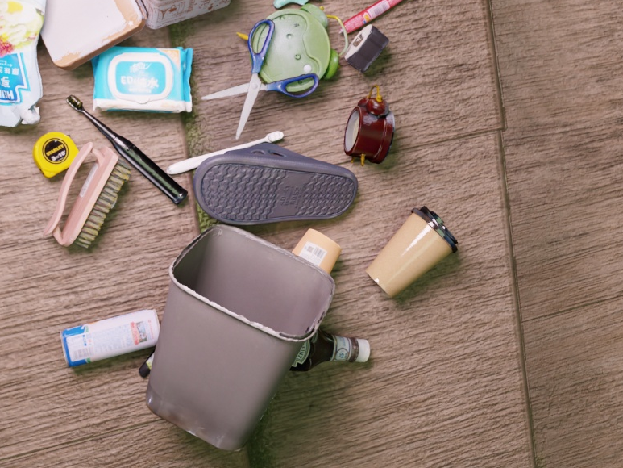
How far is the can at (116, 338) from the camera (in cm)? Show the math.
Edge pixels: (63, 349), (160, 325)
True span parallel to the image plane: about 14.1 cm
Span in the image = sqrt((160 - 63)^2 + (349 - 325)^2) = 100 px
Focal length: about 740 px
Distance from the camera = focal length * true span / span in the image = 740 * 14.1 / 100 = 104.3 cm
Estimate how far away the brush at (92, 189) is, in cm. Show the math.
Edge pixels: (111, 147), (62, 246)
True span parallel to the image plane: about 15.0 cm
Span in the image = sqrt((111 - 62)^2 + (246 - 147)^2) = 110 px
Distance from the camera = focal length * true span / span in the image = 740 * 15.0 / 110 = 100.9 cm
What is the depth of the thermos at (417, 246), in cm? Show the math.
Edge pixels: (368, 276), (443, 221)
True span parallel to the image plane: about 14.2 cm
Span in the image = sqrt((443 - 368)^2 + (276 - 221)^2) = 93 px
Distance from the camera = focal length * true span / span in the image = 740 * 14.2 / 93 = 113.0 cm
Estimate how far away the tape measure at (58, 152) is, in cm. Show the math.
Edge pixels: (36, 165), (73, 140)
True span parallel to the image plane: about 6.0 cm
Span in the image = sqrt((73 - 36)^2 + (165 - 140)^2) = 45 px
Distance from the camera = focal length * true span / span in the image = 740 * 6.0 / 45 = 98.7 cm
